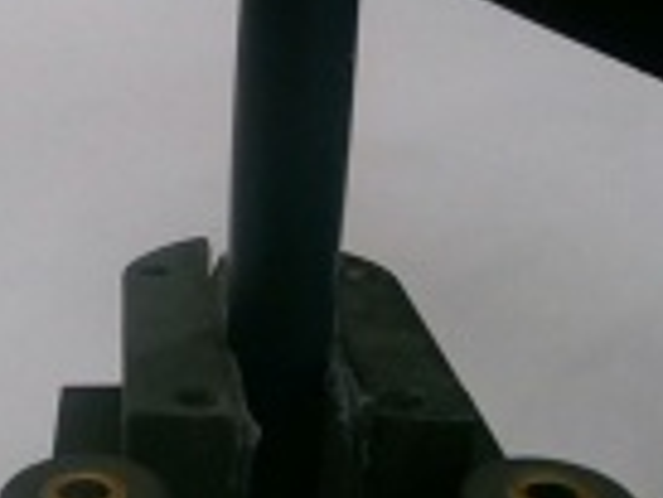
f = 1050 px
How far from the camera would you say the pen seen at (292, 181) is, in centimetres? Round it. Approx. 8 cm
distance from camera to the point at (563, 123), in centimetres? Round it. Approx. 46 cm
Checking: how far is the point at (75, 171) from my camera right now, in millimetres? Approx. 321 mm
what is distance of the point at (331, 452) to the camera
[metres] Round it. Approx. 0.09 m
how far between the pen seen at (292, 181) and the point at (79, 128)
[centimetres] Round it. Approx. 27 cm
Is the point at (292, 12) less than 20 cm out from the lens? Yes
